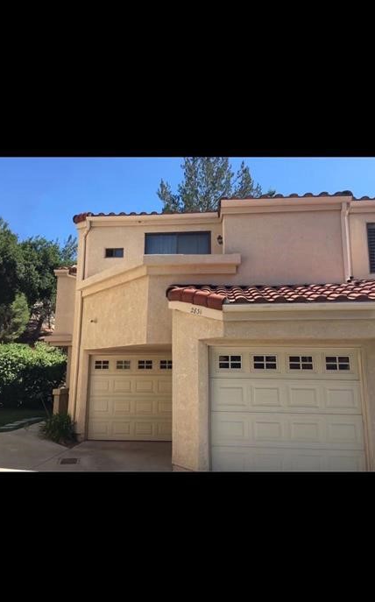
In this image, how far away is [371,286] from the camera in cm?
981

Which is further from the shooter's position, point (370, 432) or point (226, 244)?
point (226, 244)

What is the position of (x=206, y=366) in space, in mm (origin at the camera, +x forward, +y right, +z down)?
(9041, 444, 1540)

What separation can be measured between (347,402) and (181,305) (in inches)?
176

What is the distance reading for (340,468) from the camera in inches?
344

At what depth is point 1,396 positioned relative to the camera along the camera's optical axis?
20511 millimetres

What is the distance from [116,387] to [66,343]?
10.9ft

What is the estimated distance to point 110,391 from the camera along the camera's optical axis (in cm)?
1320

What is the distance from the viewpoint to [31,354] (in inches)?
870

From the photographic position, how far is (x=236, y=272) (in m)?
11.1

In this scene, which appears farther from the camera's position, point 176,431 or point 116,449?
point 116,449

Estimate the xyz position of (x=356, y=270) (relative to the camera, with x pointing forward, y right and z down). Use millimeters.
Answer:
(11965, 5285, -970)

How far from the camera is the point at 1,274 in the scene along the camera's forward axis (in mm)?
33954

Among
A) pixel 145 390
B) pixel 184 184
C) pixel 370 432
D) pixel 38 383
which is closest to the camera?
pixel 370 432

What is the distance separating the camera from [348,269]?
11.2m

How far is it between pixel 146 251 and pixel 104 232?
178cm

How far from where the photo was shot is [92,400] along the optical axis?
43.3 feet

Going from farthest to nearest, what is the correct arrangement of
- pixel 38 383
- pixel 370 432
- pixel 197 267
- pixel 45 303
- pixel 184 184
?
pixel 45 303 → pixel 184 184 → pixel 38 383 → pixel 197 267 → pixel 370 432

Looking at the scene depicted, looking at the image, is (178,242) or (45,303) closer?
(178,242)

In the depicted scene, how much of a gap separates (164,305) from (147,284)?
2.56 feet

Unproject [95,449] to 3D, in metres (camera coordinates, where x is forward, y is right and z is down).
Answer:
(11.68, -2.77, 4.50)

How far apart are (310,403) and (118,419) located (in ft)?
22.4

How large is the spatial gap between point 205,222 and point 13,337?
24.8m
